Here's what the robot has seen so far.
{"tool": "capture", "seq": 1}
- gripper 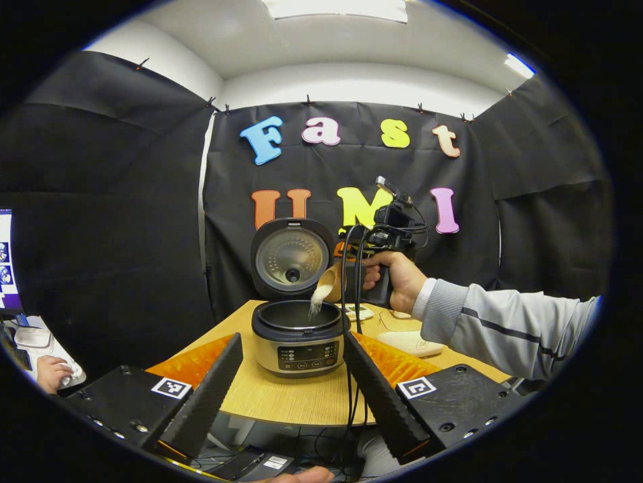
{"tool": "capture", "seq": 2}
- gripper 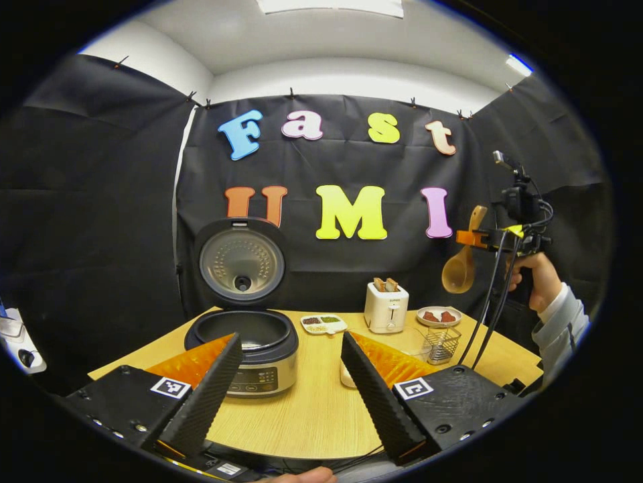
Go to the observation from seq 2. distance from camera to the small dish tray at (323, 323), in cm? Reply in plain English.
69.4cm from the camera.
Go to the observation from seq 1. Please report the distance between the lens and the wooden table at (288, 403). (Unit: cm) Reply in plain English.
It's about 28.3cm away.
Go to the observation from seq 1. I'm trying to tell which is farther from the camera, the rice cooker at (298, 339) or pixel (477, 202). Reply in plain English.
It's pixel (477, 202).
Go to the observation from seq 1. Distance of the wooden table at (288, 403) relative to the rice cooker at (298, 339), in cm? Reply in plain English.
approx 15.3cm
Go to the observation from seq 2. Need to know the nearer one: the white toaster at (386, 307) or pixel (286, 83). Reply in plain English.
The white toaster at (386, 307) is closer to the camera.
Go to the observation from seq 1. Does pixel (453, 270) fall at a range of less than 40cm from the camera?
No
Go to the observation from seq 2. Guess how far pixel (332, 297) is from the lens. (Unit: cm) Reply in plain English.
94.5cm, roughly.
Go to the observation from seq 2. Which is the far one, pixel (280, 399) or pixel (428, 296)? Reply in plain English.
Pixel (428, 296) is further away.
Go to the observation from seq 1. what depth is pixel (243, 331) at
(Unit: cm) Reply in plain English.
Around 59.3cm.
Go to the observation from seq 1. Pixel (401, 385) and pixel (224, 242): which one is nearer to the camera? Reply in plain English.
Pixel (401, 385) is closer to the camera.
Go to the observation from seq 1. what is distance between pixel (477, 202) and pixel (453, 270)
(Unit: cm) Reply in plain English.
It's about 45.2cm.
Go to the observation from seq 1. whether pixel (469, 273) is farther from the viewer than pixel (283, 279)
Yes
